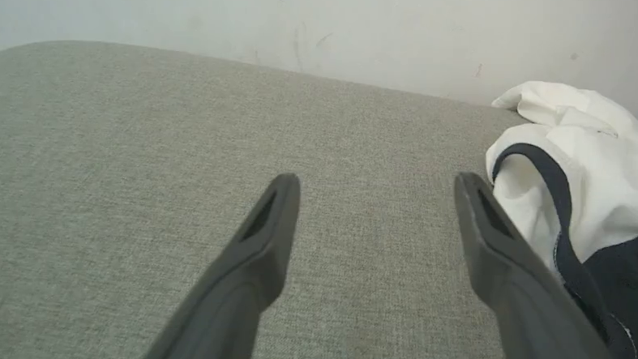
Find the distance between the spot at (259, 44) and the camera.
=> The estimated depth of the spot at (259, 44) from the camera is 572 mm.
Find the depth of the spot at (125, 265).
=> The depth of the spot at (125, 265) is 219 mm.
Find how much deeper the spot at (213, 136) is than the spot at (563, 182) in this image.
=> The front-to-back separation from the spot at (563, 182) back to the spot at (213, 136) is 120 mm.
Distance of the spot at (89, 100) from the lens?
=> The estimated depth of the spot at (89, 100) from the camera is 345 mm.
Which is nearer to us in this shot, the spot at (157, 115) or the spot at (614, 189)?
=> From the camera's viewpoint, the closer of the spot at (157, 115) and the spot at (614, 189) is the spot at (614, 189).
how far away is the spot at (614, 189) from the spot at (89, 100)
=> A straight line from the spot at (89, 100) to the spot at (614, 189) would be 377 mm long.
Find the real distance, not the image one, between the spot at (213, 136) and the spot at (563, 182).
=> Measured in 3D, the distance from the spot at (213, 136) to the spot at (563, 182) is 237 mm.
